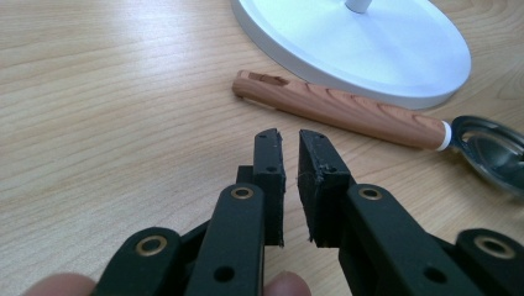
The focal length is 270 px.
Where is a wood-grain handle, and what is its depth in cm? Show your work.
Position in the image: (351, 112)
Edges: (235, 79), (449, 139)
Span in the image = √((449 - 235)² + (139 - 79)²) = 222 px
Real span ≈ 12.1 cm
Depth = focal length · real span / span in the image = 270 · 12.1 / 222 = 14.7 cm
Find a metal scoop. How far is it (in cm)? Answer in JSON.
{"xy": [490, 144], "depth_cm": 16.2}
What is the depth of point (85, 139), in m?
0.117
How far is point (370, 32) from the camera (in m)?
0.209
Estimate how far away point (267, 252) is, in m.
0.108
